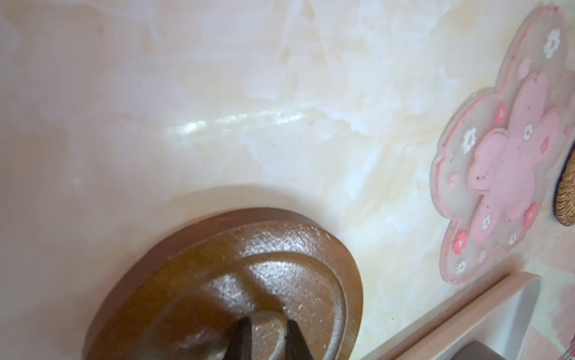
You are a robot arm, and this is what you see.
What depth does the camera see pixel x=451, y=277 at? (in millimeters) The depth is 175 mm.
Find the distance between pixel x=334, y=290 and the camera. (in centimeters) Pixel x=334, y=290 sits about 10.4 cm away.
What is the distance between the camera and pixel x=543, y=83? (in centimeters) 16.4 cm, roughly.
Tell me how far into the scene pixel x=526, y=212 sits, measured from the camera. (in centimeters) About 20.5 cm.
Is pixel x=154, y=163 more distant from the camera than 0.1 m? No
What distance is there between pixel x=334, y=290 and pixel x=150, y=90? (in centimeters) The distance is about 9.4 cm.
